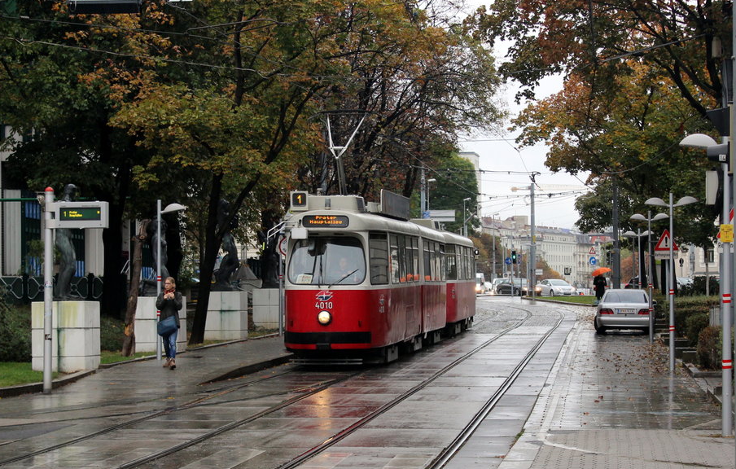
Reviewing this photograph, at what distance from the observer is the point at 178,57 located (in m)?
29.3

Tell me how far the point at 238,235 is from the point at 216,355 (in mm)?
22558

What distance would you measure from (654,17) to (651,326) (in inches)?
457

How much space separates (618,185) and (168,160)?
1240 inches

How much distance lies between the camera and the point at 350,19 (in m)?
29.5

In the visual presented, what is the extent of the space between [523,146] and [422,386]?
102 feet

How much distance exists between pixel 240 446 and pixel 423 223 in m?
18.8

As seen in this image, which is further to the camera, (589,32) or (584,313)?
(584,313)

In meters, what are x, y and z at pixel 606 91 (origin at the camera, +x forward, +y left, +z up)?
(25.17, -5.36, 3.22)

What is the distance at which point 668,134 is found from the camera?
4311 cm

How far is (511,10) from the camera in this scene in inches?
942

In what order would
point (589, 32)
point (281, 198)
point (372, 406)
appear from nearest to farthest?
point (372, 406), point (589, 32), point (281, 198)

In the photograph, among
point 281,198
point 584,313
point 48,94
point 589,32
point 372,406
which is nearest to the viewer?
point 372,406

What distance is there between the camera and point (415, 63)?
3838 cm

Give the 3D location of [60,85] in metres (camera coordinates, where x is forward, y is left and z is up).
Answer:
(28.90, 8.01, 3.87)

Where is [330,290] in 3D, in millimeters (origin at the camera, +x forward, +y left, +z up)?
(22781, 776, -1143)

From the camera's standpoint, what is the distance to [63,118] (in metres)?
30.3

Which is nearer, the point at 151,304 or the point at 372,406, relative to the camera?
the point at 372,406

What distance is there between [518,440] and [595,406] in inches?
155

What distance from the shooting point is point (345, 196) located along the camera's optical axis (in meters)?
23.7

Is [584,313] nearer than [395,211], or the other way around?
[395,211]

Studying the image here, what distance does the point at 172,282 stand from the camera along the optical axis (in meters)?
22.3

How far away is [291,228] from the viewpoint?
2312cm
